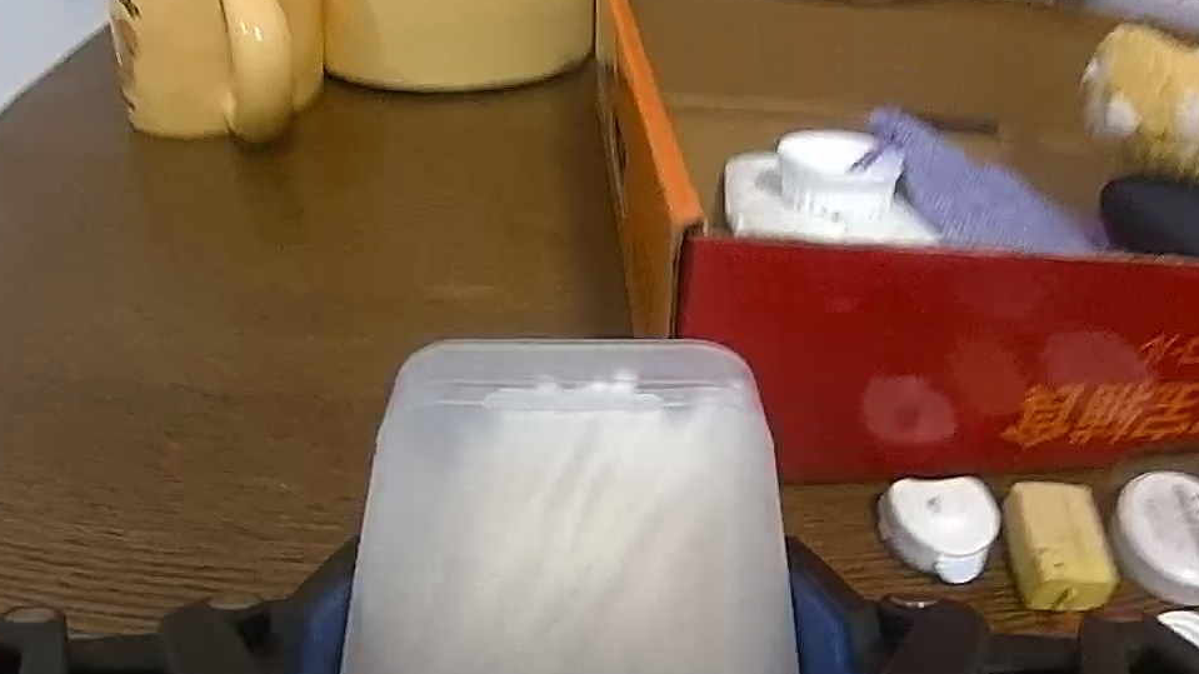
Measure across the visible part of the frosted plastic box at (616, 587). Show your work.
True size ≈ 5.8 cm
Edges: (353, 587), (790, 588)
Size in pixels = √((790 - 353)² + (588 - 587)²) = 437 px
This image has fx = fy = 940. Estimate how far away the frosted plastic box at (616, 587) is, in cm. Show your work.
Distance from the camera = focal length · true size / size in pixels = 940 · 5.8 / 437 = 12.5 cm
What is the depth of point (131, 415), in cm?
23.3
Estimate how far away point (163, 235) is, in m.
0.307
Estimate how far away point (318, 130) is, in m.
0.377
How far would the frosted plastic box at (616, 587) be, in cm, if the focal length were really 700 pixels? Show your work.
Distance from the camera = focal length · true size / size in pixels = 700 · 5.8 / 437 = 9.3 cm
